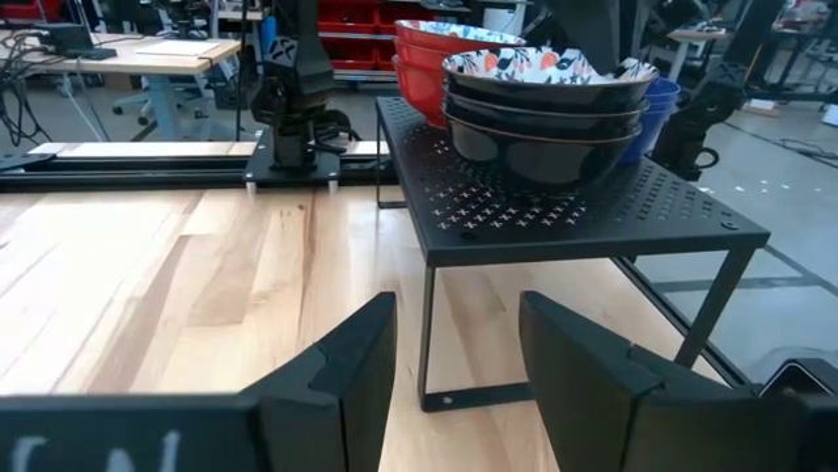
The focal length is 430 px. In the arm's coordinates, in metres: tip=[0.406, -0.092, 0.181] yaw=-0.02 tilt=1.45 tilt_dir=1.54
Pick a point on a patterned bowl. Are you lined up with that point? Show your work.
Patterned bowl: pixel (502, 85)
Spot straight below the gripper: below the picture
Error right in the picture ≈ 0.026 m
Error up in the picture ≈ 0.130 m
Picture right, in the arm's axes = (cos(yaw), sin(yaw)) = (cos(-0.02), sin(-0.02)) = (1.000, -0.020)
Picture up, in the arm's axes = (-sin(yaw), cos(yaw)) = (0.020, 1.000)
Move = error right · picture right + error up · picture up = 0.026 · (1.000, -0.020) + 0.130 · (0.020, 1.000) = (0.029, 0.129) m
New position = tip + move = (0.406, -0.092) + (0.029, 0.129) = (0.435, 0.037) m
Distance to move = √(0.029² + 0.129²) = 0.132 m
Lined up (within 0.02 m)? 0.132 ≥ 0.02, so no
